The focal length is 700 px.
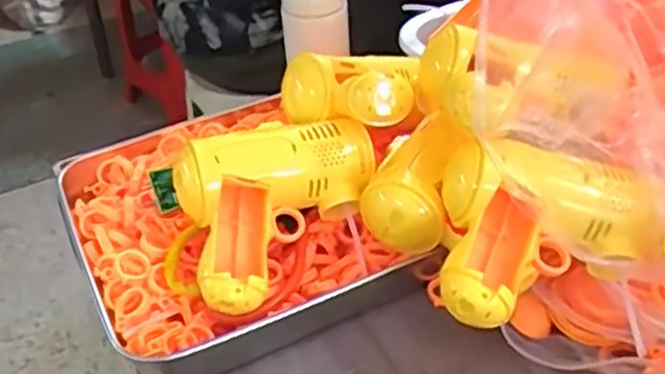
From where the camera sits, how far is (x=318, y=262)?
0.50 metres

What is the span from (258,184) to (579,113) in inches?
8.41

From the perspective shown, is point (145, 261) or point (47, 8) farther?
point (47, 8)

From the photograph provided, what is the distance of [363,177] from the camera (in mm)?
481

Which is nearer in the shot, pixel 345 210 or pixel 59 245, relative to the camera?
pixel 345 210

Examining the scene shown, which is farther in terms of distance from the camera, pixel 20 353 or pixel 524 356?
pixel 20 353

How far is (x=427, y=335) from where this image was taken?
1.584ft

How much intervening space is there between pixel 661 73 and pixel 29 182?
1681 millimetres

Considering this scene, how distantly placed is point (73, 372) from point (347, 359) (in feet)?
3.32

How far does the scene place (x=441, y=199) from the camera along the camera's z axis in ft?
1.44

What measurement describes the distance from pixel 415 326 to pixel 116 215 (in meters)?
0.23

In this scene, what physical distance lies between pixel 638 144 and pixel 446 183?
4.47 inches

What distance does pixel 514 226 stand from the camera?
1.373 feet

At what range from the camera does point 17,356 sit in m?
1.37

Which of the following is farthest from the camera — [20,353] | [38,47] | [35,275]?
[38,47]

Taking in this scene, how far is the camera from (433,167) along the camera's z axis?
17.91 inches

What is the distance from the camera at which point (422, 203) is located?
449 mm

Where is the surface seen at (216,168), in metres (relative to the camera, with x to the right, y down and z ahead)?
(-0.074, -0.012, 0.449)

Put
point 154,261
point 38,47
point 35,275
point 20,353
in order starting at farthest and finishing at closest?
point 38,47, point 35,275, point 20,353, point 154,261

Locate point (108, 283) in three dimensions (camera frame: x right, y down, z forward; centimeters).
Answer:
(-15.0, 6.4, 47.0)

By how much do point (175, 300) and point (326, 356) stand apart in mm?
107

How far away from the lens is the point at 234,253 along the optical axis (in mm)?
458

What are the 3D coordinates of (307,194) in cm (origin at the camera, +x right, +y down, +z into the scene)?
(-1.7, 0.5, 47.5)
